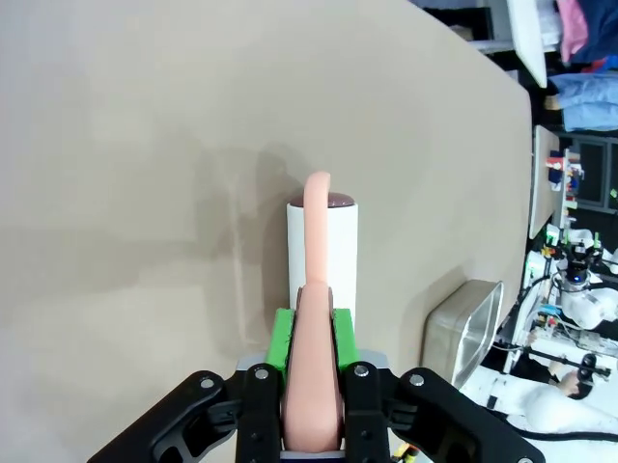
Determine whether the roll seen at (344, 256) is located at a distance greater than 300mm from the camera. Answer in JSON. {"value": false}
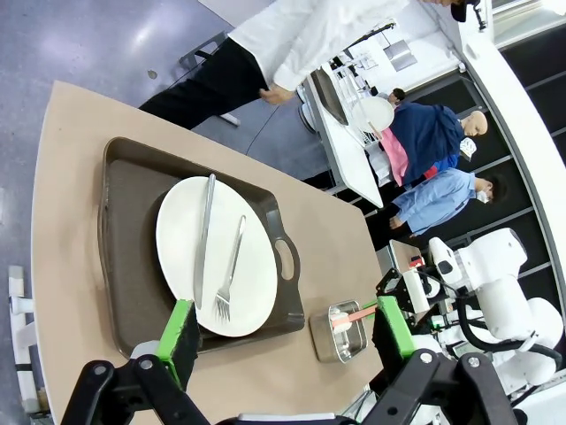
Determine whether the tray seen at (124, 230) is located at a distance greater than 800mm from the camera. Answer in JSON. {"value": false}
